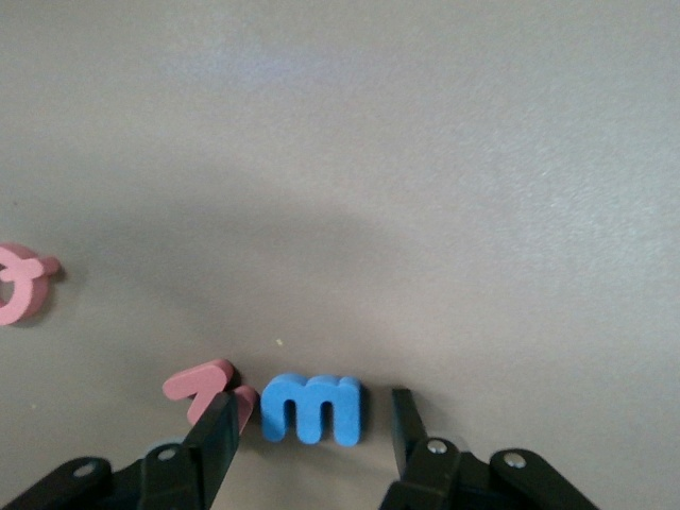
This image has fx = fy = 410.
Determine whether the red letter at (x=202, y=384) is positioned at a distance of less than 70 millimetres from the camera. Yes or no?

no

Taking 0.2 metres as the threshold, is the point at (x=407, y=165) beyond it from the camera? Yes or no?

no

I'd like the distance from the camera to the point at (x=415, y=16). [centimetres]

14.2

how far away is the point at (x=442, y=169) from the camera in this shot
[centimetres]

14.5

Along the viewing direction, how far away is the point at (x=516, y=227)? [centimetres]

14.4

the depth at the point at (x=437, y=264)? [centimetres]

14.8

